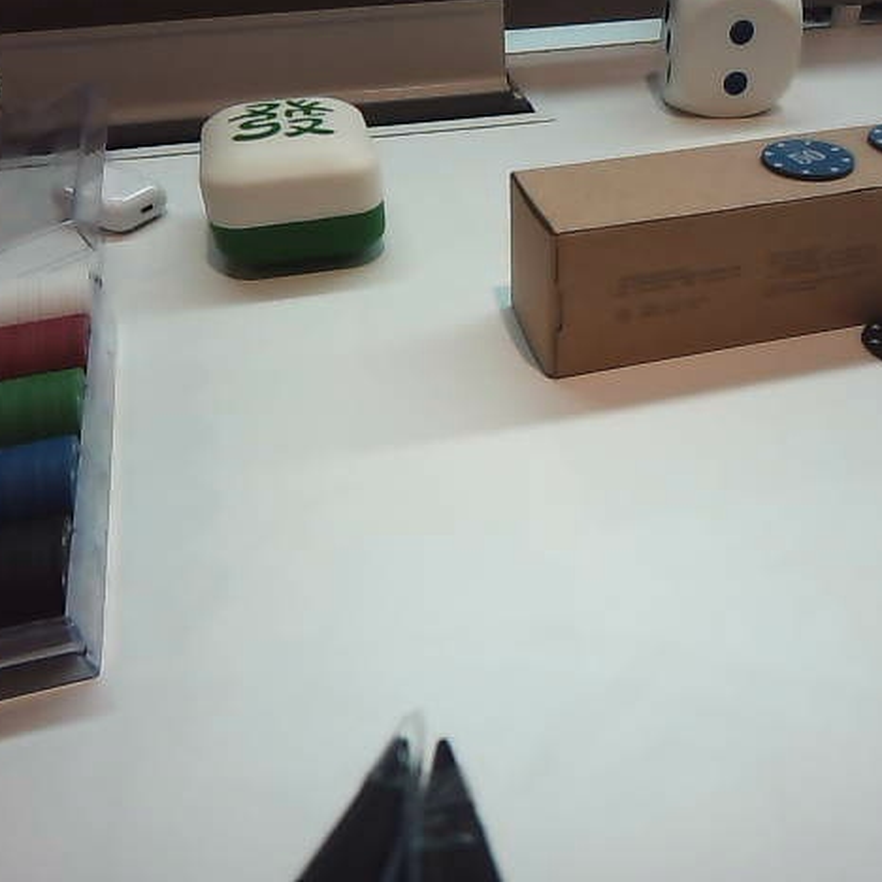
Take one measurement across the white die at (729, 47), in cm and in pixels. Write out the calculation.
True span ≈ 8.8 cm
Opposite edges: (664, 47), (800, 47)
Apparent span = 800 - 664 = 136 px
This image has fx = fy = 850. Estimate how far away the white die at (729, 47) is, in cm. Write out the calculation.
Distance = focal length * true span / apparent span = 850 * 8.8 / 136 = 55.0 cm
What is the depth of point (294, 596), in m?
0.278
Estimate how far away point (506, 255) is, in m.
0.451
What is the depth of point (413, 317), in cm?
40.6
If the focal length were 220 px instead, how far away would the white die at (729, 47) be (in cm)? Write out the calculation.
Distance = focal length * true span / apparent span = 220 * 8.8 / 136 = 14.2 cm
